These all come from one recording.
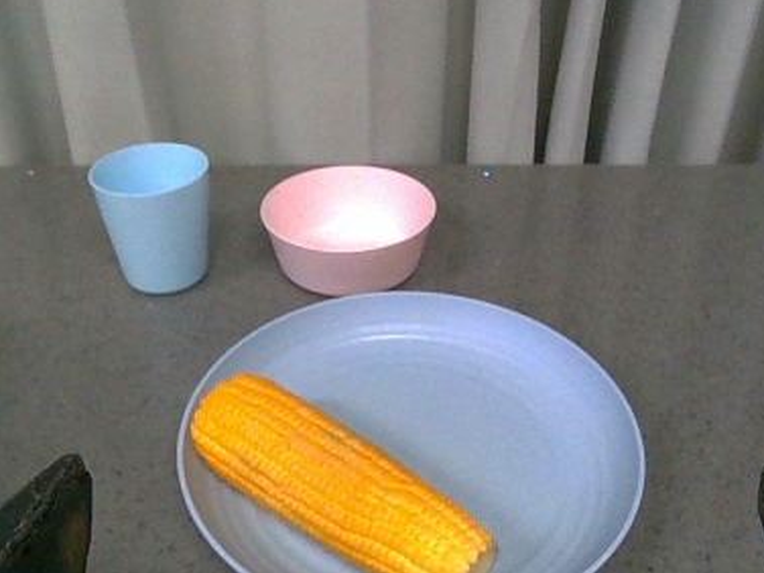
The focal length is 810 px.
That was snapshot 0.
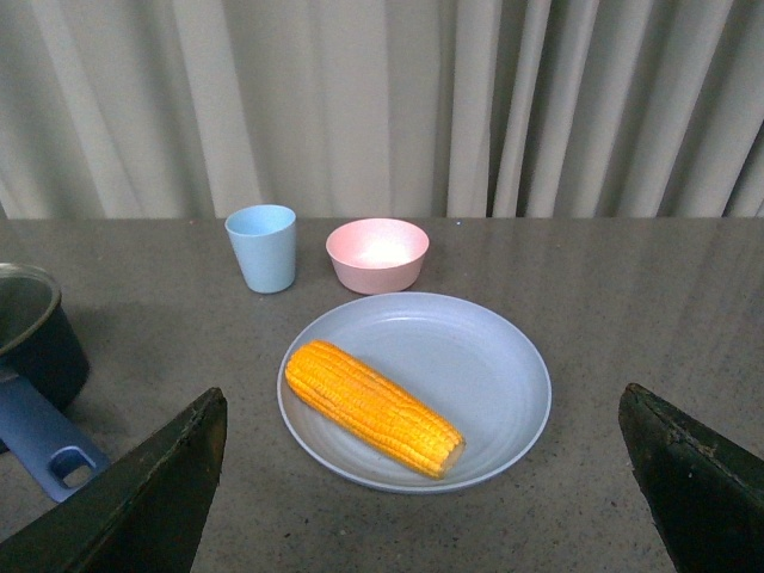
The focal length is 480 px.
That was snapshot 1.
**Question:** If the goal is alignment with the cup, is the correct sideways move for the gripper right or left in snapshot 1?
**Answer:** left

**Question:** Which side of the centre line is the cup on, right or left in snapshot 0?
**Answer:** left

